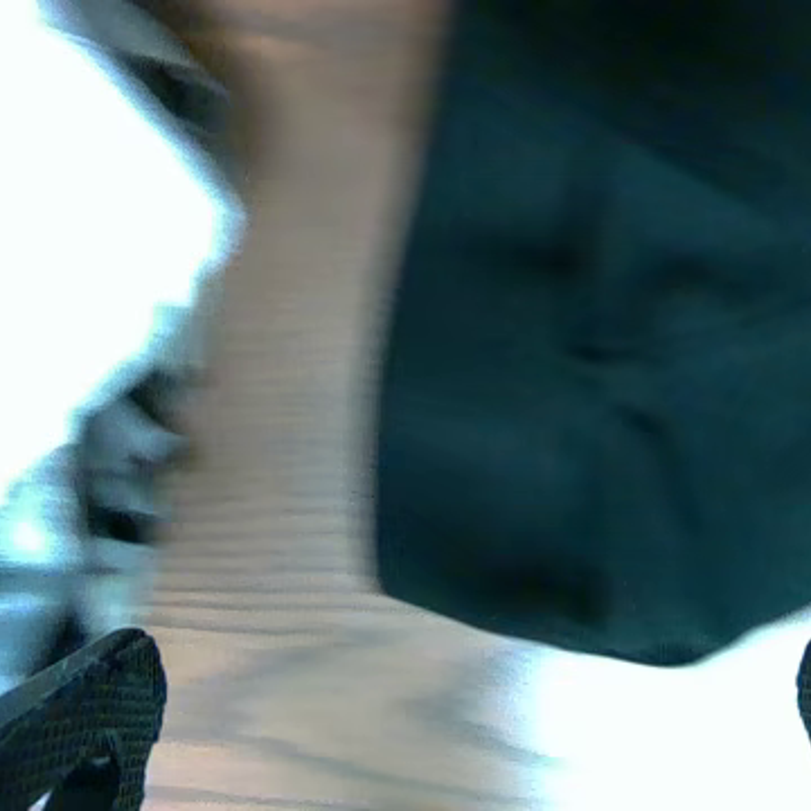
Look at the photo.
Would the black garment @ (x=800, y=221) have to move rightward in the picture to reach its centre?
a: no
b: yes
a: no
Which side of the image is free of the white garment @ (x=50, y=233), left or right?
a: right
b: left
a: right
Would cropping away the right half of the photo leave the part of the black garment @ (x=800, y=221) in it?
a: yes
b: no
b: no
